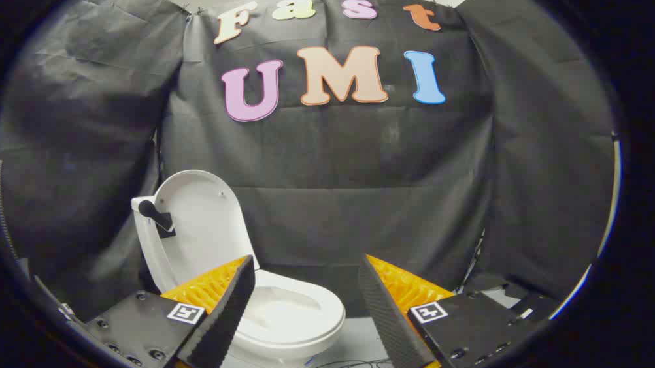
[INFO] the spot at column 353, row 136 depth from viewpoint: 30.3 in
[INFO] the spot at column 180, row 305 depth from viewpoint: 2.5 in
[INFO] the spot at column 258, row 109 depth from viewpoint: 30.6 in
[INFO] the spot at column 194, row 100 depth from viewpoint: 31.0 in
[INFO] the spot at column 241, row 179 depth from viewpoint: 32.4 in
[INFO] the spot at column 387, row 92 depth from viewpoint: 28.8 in
